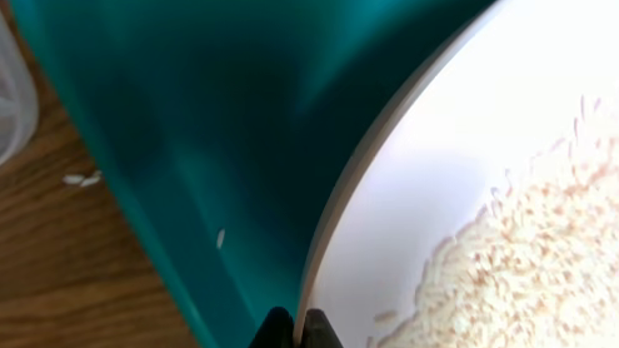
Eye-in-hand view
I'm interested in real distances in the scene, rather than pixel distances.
Please give distance of the spot at pixel 569,198 from the spot at pixel 429,157. Roughly is fine.
=> The 3D distance between the spot at pixel 569,198 and the spot at pixel 429,157 comes to 42 millimetres.
Compute the depth of the rice at 545,268 in camera coordinates. Roughly is fine. Write 'not visible' for anything that's not in the picture.
=> Seen from the camera, the rice at 545,268 lies at a depth of 113 millimetres.
Distance of the spot at pixel 285,13 from the lens? Roughly is fine.
=> In camera coordinates, the spot at pixel 285,13 has a depth of 111 millimetres.
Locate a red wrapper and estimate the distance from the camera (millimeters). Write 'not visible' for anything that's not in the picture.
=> not visible
